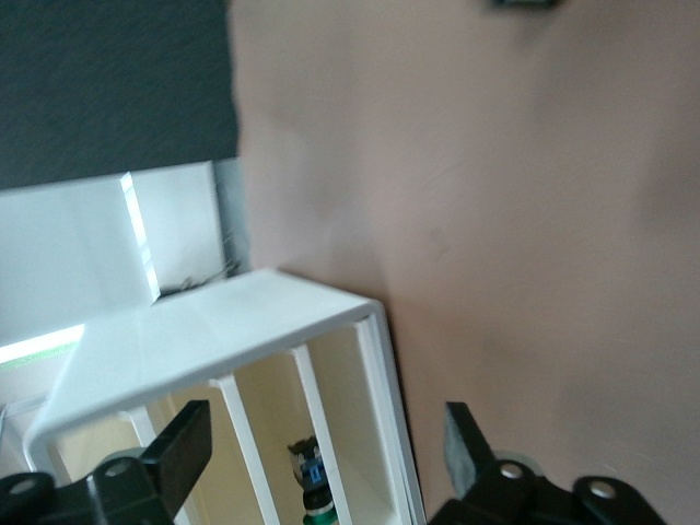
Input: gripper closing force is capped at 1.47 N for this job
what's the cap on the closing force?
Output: 1.47 N
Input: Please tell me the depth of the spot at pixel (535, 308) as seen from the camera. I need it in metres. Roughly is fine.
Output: 0.26 metres
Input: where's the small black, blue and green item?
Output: in a compartment of the white unit
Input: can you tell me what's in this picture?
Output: a tilted view past black gripper fingers shows a white shelf unit with dividers and a small dark object inside, beside a plain pinkish-beige surface and a dark panel.
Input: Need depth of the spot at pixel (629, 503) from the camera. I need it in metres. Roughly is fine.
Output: 0.09 metres
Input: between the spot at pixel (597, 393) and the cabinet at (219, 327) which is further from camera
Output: the cabinet at (219, 327)
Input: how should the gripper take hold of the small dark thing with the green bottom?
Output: gently, without hitting the dividers
